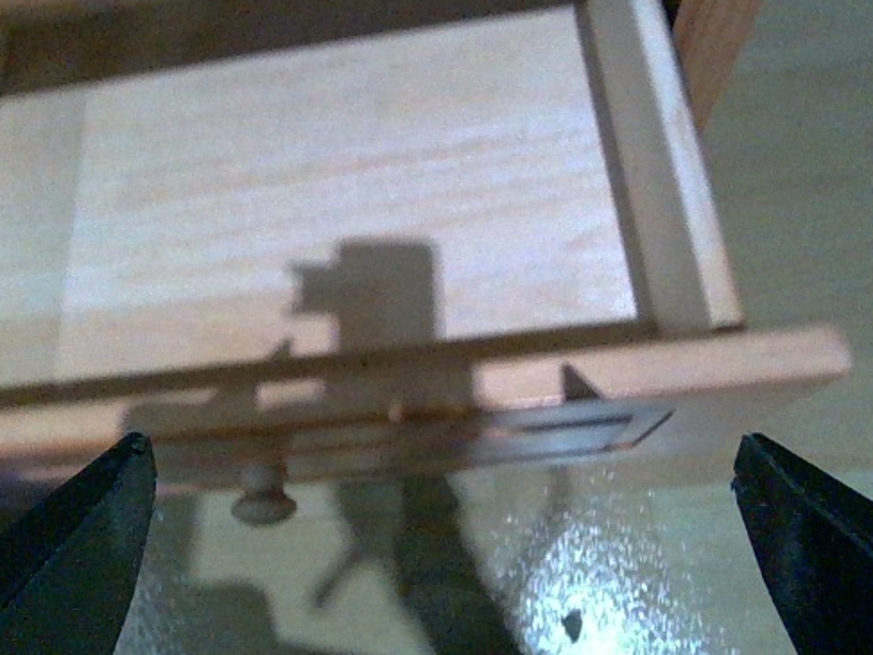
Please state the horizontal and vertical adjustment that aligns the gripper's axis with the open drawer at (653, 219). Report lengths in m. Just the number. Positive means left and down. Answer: -0.103, 0.048
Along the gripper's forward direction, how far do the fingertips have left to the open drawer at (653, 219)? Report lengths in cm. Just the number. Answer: 19.4
